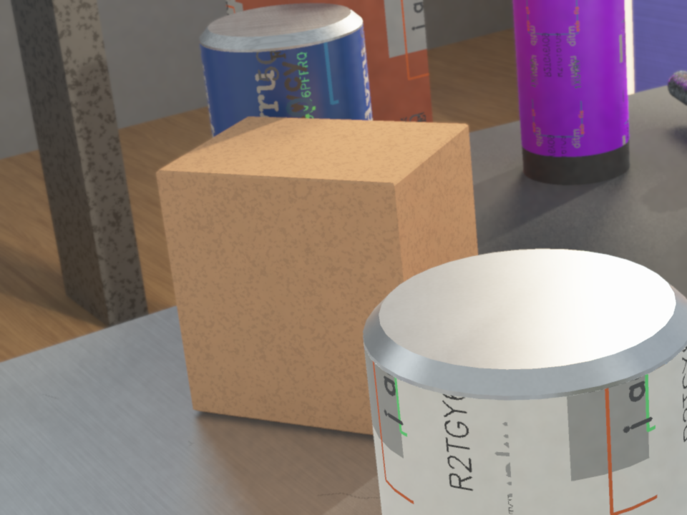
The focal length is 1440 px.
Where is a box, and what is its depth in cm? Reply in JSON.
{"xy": [305, 254], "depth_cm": 48.5}
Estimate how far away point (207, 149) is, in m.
0.517
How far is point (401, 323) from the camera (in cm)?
32.1
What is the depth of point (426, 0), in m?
4.568
